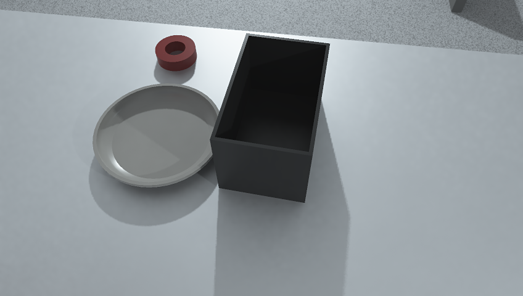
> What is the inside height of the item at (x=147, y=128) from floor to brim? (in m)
0.017 m
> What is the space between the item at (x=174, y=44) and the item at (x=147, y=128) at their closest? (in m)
0.048 m
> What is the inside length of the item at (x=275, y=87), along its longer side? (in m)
0.167 m
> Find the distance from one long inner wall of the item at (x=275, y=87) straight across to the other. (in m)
0.100 m
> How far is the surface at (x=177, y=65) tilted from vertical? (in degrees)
0°
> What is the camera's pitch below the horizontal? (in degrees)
55°
